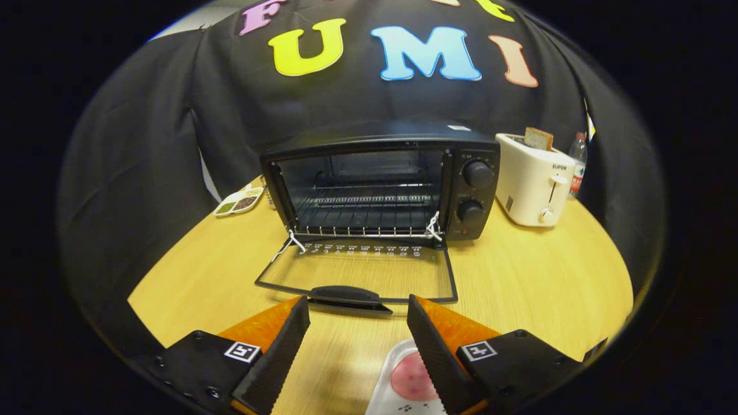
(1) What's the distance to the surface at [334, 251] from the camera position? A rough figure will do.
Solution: 13 inches
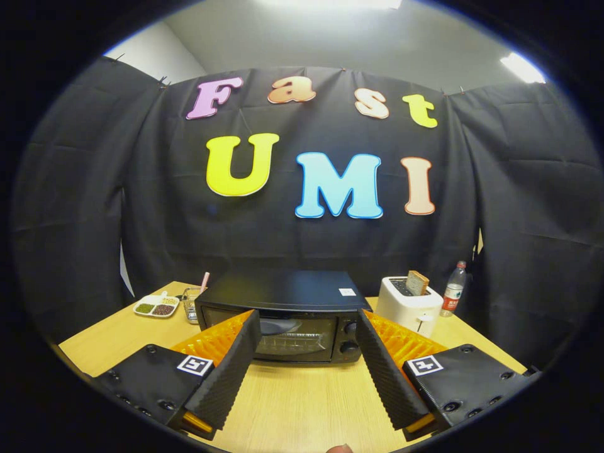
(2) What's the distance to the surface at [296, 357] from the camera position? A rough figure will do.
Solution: 13 inches
